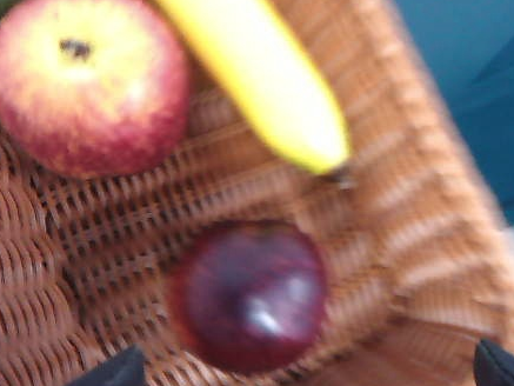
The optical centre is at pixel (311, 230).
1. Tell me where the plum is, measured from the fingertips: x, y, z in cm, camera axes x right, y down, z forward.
(-2.1, -0.9, 5.0)
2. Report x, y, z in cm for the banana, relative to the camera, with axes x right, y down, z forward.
(-3.0, -7.1, 21.6)
